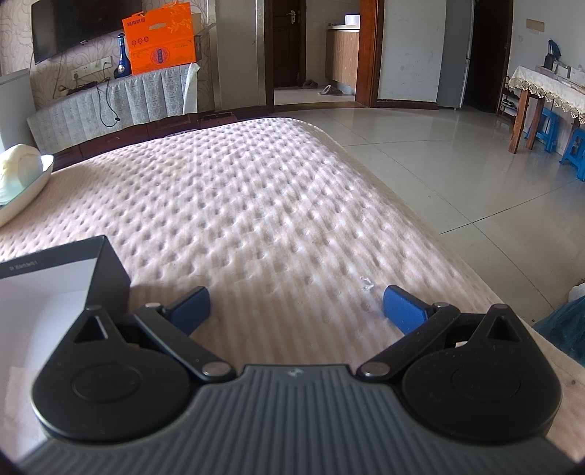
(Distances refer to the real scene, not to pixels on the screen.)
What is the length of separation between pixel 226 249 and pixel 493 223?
128.2cm

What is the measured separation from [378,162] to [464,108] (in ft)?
8.539

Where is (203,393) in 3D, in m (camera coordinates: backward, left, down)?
(-0.050, 0.021, 0.036)

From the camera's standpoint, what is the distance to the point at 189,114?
1433 mm

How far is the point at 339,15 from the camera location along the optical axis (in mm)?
2549

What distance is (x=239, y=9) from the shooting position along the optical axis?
138.5cm

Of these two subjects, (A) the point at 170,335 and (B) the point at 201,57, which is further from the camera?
(B) the point at 201,57

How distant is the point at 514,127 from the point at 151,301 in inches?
109.65

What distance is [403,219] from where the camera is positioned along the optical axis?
8.44 inches

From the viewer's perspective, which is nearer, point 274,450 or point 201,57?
point 274,450

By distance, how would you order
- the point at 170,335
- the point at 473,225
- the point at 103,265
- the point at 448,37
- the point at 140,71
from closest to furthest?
the point at 170,335, the point at 103,265, the point at 473,225, the point at 140,71, the point at 448,37

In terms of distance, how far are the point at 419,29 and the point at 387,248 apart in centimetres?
281.3

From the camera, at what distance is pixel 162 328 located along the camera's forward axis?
0.074 m

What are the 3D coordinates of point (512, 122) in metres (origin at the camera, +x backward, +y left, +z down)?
(-2.744, -3.119, -1.553)

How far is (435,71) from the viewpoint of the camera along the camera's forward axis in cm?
224.2

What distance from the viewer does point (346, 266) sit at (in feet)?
0.590

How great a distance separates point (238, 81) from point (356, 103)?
1223 millimetres

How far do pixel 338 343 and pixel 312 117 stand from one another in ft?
7.064

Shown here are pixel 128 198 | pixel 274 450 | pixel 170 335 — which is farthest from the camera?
pixel 128 198

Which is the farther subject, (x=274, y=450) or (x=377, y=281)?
(x=377, y=281)

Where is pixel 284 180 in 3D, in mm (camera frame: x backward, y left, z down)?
(-265, 11, -49)

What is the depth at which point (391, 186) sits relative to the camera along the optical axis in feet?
4.084

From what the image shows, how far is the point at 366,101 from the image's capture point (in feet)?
7.554
